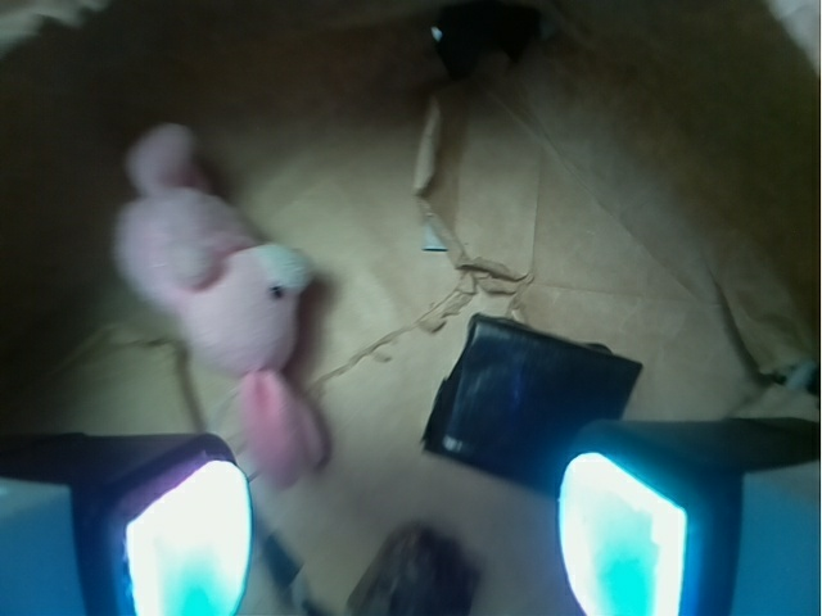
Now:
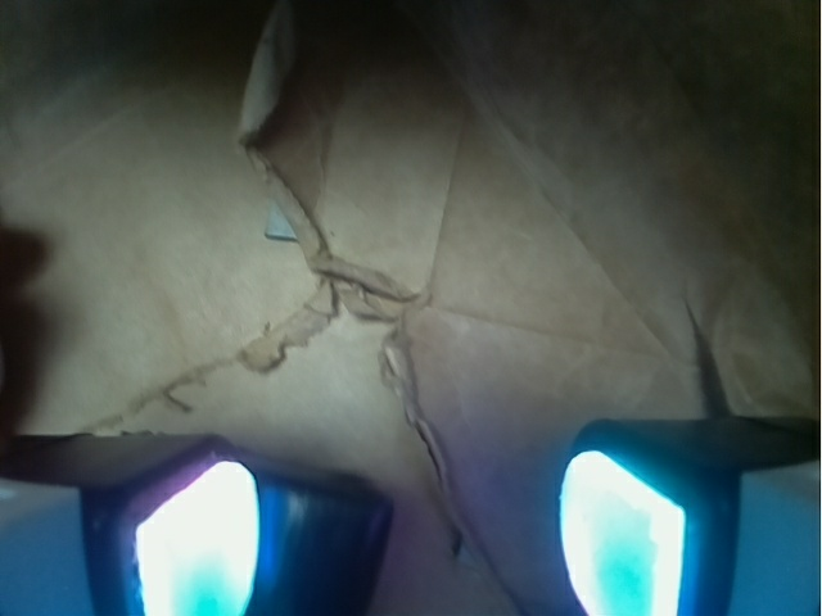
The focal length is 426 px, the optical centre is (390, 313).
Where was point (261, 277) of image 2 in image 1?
[424, 275]
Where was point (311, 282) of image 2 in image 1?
[456, 275]
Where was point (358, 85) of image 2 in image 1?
[470, 148]
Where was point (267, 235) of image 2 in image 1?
[423, 249]
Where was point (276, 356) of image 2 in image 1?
[440, 321]
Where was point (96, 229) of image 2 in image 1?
[317, 255]
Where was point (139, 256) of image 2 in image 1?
[347, 269]
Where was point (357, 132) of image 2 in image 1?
[473, 178]
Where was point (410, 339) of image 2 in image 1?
[523, 304]
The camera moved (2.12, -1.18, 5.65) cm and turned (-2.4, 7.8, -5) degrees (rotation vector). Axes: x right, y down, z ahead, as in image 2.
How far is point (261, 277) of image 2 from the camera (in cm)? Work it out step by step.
Match in image 1: (424, 275)
Lens distortion: small
With the camera's turn undone = (424, 275) rotated by (2.4, -7.8, 5) degrees = (370, 258)
Disparity in x = 370 - 261 = 109 px
Pixels from centre = 370 - 390 = -20 px
Depth = (focal length * move right - pixels from centre * move ahead) / disparity = (426 * 2.12 - (-20) * 5.65) / 109 = (903.12 - (-113)) / 109 = 1016.12 / 109 = 9.3 cm
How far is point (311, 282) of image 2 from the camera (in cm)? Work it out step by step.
Match in image 1: (456, 275)
Lens distortion: small
With the camera's turn undone = (456, 275) rotated by (2.4, -7.8, 5) degrees = (402, 261)
Disparity in x = 402 - 311 = 91 px
Pixels from centre = 402 - 390 = 12 px
Depth = (focal length * move right - pixels from centre * move ahead) / disparity = (426 * 2.12 - 12 * 5.65) / 91 = (903.12 - 67.8) / 91 = 835.32 / 91 = 9.2 cm
